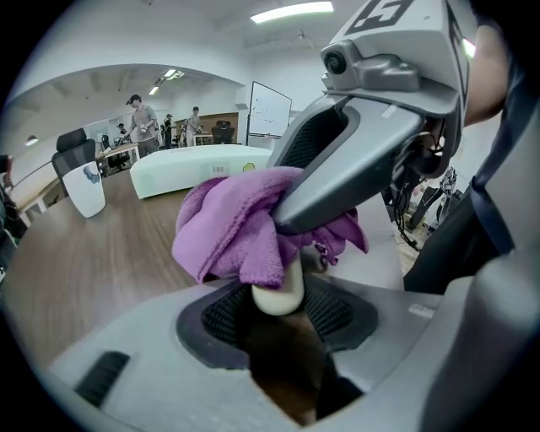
distance camera the point at (213, 233)
8.4 centimeters
is the point at (241, 126) closer than 200 centimeters to the camera
Nope
quick check: the point at (218, 108) or the point at (238, 205) closer to cam?
The point at (238, 205)
I need to know which is nearer the camera, the point at (234, 223) or the point at (240, 125).
The point at (234, 223)
What depth does the camera see the point at (187, 229) at?
9.3 centimeters
